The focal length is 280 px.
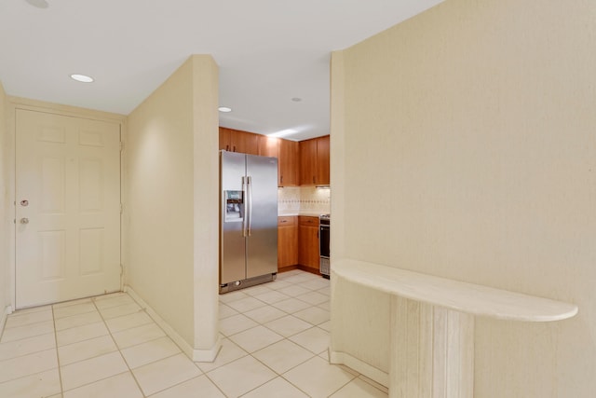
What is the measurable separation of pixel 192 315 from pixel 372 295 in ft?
4.59

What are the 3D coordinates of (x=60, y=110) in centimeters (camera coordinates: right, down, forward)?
(-285, -107, 341)

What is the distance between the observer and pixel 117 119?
380cm

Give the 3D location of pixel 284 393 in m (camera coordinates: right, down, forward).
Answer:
(-0.09, 1.26, 1.83)

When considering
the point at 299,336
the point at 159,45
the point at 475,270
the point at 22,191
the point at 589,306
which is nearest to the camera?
the point at 589,306

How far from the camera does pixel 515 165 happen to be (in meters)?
1.37

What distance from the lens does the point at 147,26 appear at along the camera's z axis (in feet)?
6.12

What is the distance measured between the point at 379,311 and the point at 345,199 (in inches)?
32.3

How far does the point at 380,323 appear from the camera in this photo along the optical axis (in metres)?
1.92

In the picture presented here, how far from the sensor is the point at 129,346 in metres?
2.43

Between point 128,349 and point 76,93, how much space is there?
267 centimetres

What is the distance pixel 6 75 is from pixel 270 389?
3.53 m

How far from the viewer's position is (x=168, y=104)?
2660 millimetres

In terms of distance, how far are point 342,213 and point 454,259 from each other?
32.6 inches

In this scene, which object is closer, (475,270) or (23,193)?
(475,270)

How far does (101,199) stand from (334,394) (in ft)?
11.8

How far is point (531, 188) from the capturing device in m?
1.33

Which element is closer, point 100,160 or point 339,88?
point 339,88

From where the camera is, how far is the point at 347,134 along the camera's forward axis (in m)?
2.13

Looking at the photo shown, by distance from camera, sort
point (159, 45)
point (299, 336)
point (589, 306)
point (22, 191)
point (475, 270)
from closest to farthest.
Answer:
point (589, 306) → point (475, 270) → point (159, 45) → point (299, 336) → point (22, 191)

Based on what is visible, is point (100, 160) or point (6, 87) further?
point (100, 160)

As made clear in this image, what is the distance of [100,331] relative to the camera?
2.70 m

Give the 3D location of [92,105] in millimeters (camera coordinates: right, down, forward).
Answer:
(-2504, -1135, 3453)
